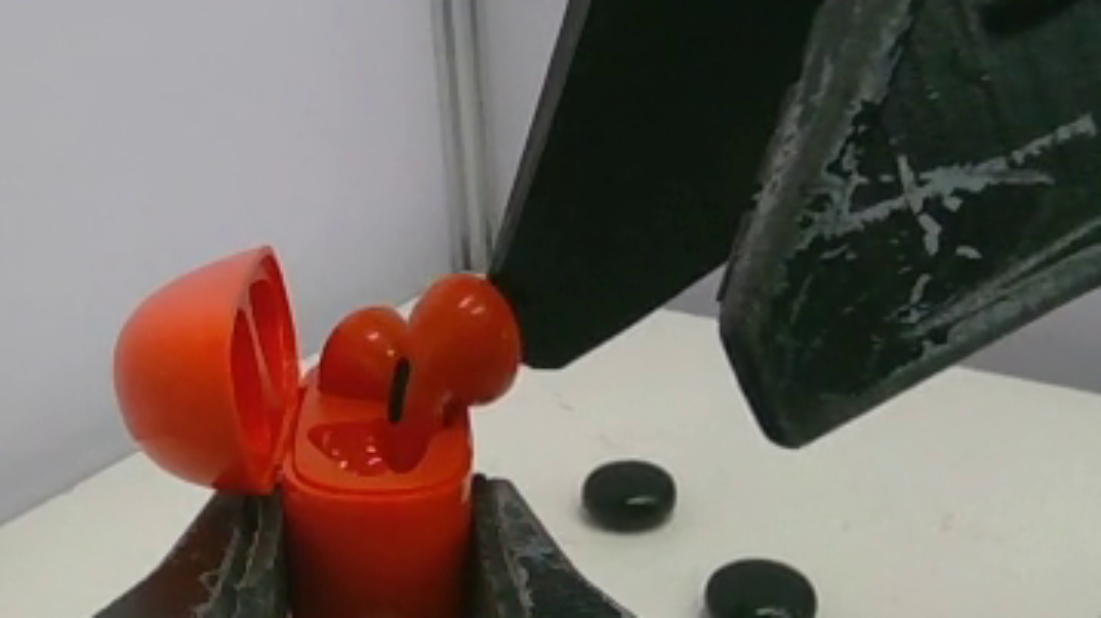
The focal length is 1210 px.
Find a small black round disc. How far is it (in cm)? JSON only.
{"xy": [761, 601], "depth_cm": 53.6}
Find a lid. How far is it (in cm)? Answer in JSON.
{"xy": [207, 355], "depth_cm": 12.3}
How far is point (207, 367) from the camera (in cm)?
12.3
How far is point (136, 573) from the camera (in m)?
0.640
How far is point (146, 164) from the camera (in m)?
0.759
